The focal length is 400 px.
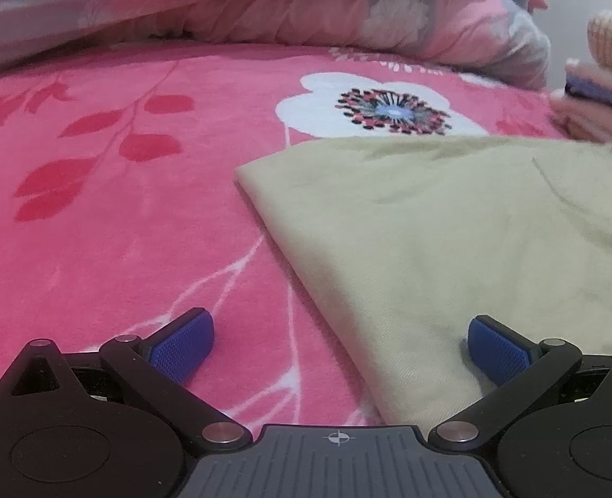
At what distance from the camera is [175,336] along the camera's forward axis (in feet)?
0.380

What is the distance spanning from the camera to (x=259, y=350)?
5.70 inches

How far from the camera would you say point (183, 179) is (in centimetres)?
23.3

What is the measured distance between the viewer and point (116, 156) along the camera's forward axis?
241mm

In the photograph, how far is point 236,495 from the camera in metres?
0.051

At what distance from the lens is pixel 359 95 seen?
426mm

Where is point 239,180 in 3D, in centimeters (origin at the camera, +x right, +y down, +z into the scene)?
(-4.0, -4.0, 23.3)

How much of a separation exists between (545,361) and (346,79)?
0.444m

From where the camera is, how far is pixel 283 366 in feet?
0.462

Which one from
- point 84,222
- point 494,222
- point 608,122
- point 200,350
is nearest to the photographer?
point 200,350

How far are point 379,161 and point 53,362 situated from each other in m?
0.220

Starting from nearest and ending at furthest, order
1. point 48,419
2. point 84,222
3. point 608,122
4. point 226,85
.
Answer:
point 48,419 → point 84,222 → point 226,85 → point 608,122

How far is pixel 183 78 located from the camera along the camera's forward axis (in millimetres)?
381

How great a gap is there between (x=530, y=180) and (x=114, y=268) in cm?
28.7

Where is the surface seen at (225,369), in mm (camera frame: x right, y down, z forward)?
(-29, 43, 135)

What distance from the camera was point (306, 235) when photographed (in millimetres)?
181

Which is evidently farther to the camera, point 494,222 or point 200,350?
point 494,222

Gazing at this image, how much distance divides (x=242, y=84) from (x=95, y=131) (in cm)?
17.6

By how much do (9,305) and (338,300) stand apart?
5.50 inches

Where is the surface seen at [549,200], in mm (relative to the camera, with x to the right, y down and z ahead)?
(179, -34, 253)

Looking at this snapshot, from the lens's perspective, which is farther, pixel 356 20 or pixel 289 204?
pixel 356 20

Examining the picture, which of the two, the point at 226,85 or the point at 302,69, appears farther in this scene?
the point at 302,69

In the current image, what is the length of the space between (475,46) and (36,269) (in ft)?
2.478
